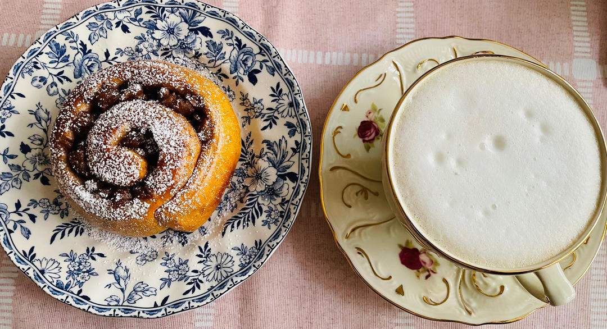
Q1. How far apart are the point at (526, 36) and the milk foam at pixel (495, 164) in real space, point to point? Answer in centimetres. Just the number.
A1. 13.8

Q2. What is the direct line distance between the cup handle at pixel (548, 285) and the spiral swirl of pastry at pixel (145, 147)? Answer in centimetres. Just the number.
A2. 20.8

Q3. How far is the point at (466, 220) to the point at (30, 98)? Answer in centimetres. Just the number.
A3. 24.7

